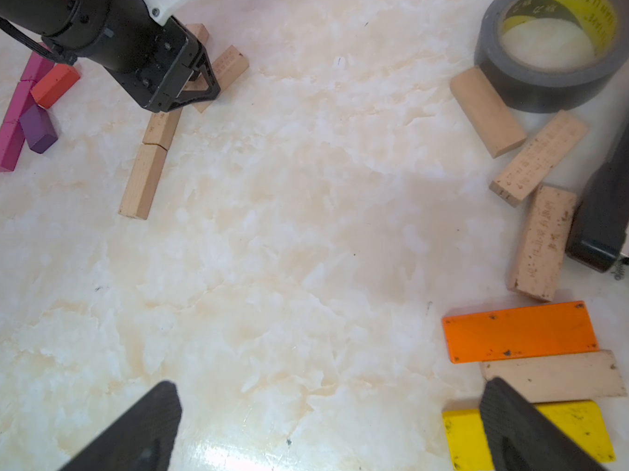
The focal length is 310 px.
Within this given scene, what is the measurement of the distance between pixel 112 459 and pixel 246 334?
0.207 m

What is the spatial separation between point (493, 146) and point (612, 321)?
0.450 ft

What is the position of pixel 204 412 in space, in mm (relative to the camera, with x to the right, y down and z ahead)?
(-90, 136, 269)

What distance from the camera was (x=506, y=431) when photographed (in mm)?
83

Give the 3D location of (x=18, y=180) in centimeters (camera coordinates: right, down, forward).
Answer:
(-37.6, -6.6, 40.7)

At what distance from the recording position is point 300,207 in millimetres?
288

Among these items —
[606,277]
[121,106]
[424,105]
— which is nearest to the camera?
[606,277]

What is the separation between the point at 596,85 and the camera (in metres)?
0.219

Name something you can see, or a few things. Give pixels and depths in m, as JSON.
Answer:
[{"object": "yellow block", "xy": [466, 437], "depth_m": 0.201}, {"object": "marbled tabletop", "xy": [268, 231], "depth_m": 0.292}, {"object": "orange block", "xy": [518, 331], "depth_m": 0.206}, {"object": "plain block", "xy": [557, 377], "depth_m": 0.195}]

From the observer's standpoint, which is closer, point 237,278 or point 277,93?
point 237,278

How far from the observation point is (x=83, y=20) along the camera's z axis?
0.625 ft

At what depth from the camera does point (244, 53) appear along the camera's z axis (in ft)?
1.166

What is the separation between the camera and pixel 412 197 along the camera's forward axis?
0.858 ft

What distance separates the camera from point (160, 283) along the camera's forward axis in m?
0.311

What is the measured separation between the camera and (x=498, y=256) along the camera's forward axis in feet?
0.764

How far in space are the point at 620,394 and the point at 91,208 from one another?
484mm

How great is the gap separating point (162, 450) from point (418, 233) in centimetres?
21.4

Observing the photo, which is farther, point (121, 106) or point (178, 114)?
point (121, 106)
